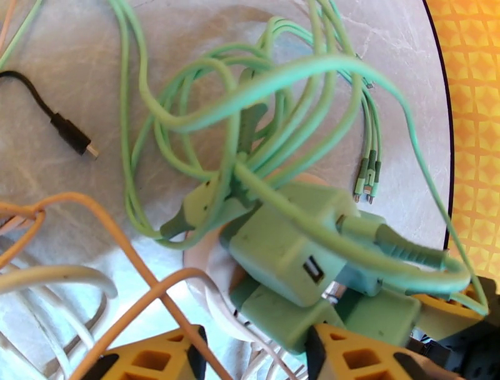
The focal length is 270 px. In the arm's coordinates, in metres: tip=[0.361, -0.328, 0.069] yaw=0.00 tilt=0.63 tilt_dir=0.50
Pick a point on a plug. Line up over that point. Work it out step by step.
Plug: at (70, 132)
Going straight down, the gripper lands at: (256, 327)
Error right in the image: about -0.061 m
Error up in the image: about 0.075 m
Image right, in the arm's axes = (cos(yaw), sin(yaw)) = (cos(0.00), sin(0.00)) = (1.000, 0.000)
Image up, in the arm's axes = (-sin(yaw), cos(yaw)) = (0.000, 1.000)
Move = error right * image right + error up * image up = -0.061 * (1.000, 0.000) + 0.075 * (0.000, 1.000) = (-0.061, 0.075) m
Goal = tip + move = (0.361, -0.328) + (-0.061, 0.075) = (0.300, -0.253) m
Length of the move = sqrt((-0.061)^2 + 0.075^2) = 0.097 m
Lined up before the move (within 0.02 m)? 0.097 >= 0.02, so no
